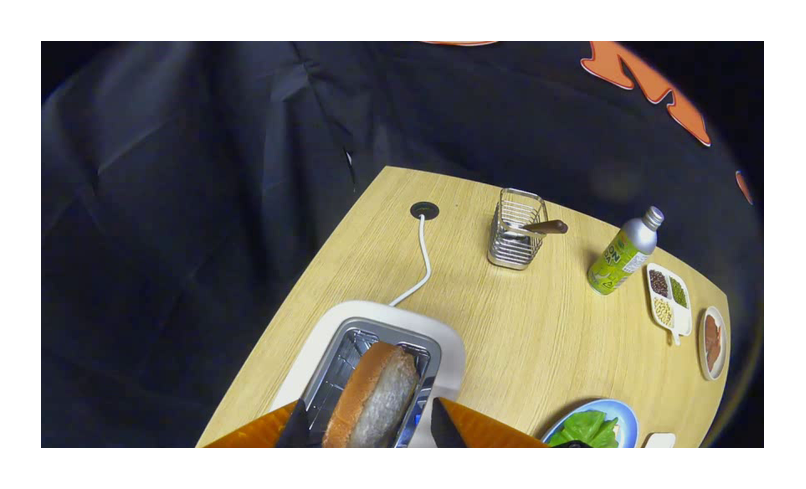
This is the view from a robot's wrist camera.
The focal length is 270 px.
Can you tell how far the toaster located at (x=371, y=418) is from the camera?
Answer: roughly 0.110 m
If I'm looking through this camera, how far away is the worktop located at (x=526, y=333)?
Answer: roughly 0.349 m
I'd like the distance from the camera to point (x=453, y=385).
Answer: roughly 0.164 m
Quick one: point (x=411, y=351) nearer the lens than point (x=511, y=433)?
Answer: no
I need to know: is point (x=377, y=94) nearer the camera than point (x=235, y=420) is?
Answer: no
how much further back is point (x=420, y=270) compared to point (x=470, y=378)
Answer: roughly 0.129 m
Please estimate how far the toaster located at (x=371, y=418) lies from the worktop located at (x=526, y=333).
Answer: roughly 0.312 m
